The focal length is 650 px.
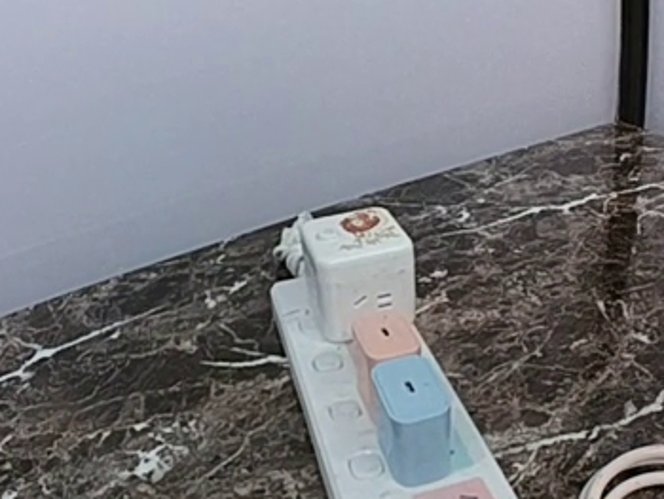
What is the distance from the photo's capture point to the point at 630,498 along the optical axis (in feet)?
0.95

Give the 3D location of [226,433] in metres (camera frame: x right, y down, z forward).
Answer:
(-0.060, 0.106, 0.362)

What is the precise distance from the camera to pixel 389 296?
37.0 centimetres

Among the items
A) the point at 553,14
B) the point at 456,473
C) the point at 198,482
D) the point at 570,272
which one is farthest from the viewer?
the point at 553,14

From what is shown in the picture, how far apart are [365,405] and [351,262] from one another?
0.08 m

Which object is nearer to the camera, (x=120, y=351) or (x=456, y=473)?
(x=456, y=473)

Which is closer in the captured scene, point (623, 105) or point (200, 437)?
point (200, 437)

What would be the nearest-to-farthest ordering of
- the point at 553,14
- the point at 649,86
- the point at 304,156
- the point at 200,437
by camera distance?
the point at 200,437 < the point at 304,156 < the point at 553,14 < the point at 649,86

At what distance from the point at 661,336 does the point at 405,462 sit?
0.770ft

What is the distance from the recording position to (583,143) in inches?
29.38

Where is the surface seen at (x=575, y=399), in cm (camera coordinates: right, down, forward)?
(14.5, 8.6, 35.9)

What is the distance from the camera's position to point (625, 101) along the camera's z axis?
33.73 inches

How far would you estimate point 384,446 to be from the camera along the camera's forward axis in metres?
0.28

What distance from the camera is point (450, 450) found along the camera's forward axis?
29.5 cm

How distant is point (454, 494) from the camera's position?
0.891ft

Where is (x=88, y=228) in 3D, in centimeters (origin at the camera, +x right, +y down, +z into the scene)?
(-21.8, -2.1, 55.5)

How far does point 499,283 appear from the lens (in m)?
0.48

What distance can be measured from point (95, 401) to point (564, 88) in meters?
0.68

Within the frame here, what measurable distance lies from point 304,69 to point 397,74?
4.26 inches

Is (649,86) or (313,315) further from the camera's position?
(649,86)

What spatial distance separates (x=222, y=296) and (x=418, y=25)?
0.36 meters

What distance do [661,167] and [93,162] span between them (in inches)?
23.05

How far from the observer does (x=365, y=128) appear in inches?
26.18
